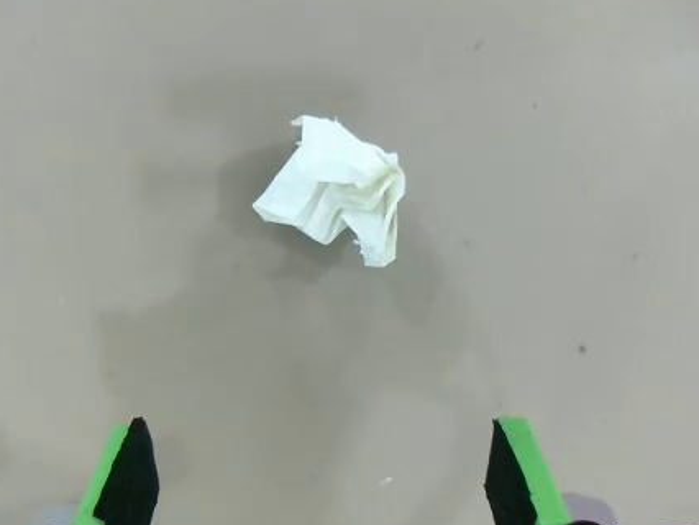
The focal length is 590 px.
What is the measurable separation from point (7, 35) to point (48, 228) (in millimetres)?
88

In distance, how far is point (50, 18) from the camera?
219 mm

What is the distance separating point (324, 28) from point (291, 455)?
18.7 centimetres

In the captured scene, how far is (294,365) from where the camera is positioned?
255mm

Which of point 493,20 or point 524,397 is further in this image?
point 524,397

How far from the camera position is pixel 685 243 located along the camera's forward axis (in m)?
0.28

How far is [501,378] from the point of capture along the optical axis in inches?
10.65

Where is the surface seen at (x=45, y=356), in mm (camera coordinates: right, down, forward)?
(-134, 42, 238)

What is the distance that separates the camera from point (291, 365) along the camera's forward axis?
255 millimetres

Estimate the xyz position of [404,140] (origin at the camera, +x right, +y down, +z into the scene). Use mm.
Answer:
(23, -52, 249)

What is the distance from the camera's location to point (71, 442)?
24.5 centimetres

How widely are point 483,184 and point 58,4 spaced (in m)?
0.20

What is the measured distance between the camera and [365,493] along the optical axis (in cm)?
26.9

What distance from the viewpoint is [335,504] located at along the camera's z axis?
0.877 ft

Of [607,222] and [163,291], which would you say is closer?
[163,291]

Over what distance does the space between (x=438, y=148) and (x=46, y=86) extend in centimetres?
17.0

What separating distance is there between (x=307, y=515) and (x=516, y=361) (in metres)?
0.12

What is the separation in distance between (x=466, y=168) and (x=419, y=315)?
6.8cm

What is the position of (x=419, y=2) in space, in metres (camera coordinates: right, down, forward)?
(0.031, -0.113, 0.241)

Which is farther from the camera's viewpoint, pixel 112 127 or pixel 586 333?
pixel 586 333

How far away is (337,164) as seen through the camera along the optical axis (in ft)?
0.70
